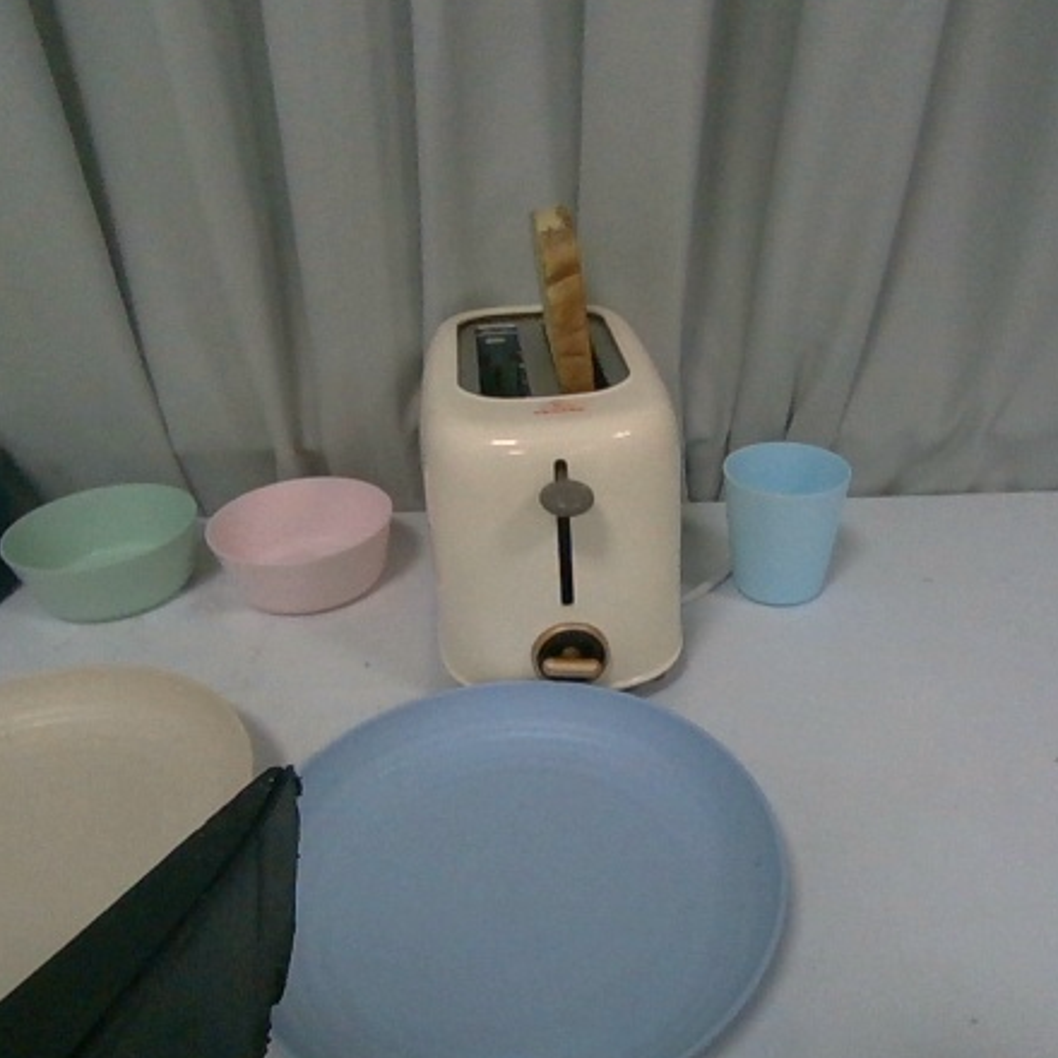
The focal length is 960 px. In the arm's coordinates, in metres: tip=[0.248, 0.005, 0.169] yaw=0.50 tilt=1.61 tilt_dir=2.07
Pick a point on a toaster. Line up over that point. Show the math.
Toaster: at (554, 510)
Spot straight below the gripper: below the image
Error right in the image: about -0.022 m
Error up in the image: about 0.316 m
Image right, in the arm's axes = (cos(yaw), sin(yaw)) = (cos(0.50), sin(0.50)) = (0.878, 0.479)
Image up, in the arm's axes = (-sin(yaw), cos(yaw)) = (-0.479, 0.878)
Move = error right * image right + error up * image up = -0.022 * (0.878, 0.479) + 0.316 * (-0.479, 0.878) = (-0.171, 0.267) m
Target = tip + move = (0.248, 0.005) + (-0.171, 0.267) = (0.077, 0.272) m
Length of the move = sqrt((-0.171)^2 + 0.267^2) = 0.317 m
Lined up before moving (within 0.02 m)? 0.317 >= 0.02, so no
